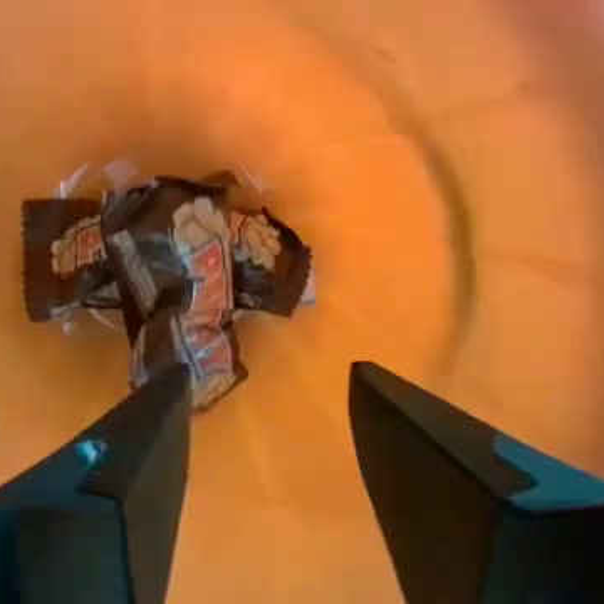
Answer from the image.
distance from fingertips to the dark brown candy bar at [270, 269]? Give it in centimetres. -> ~8.0 cm
